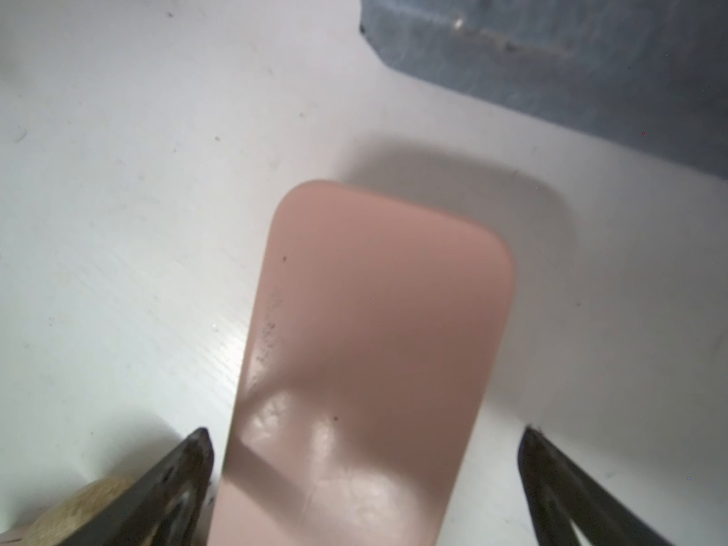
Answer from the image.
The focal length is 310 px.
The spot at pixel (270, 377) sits 3.2 inches from the camera.
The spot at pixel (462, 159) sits 4.0 inches from the camera.
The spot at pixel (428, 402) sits 3.0 inches from the camera.
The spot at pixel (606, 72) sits 2.6 inches from the camera.
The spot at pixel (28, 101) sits 5.0 inches from the camera.
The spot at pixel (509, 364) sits 4.2 inches from the camera.
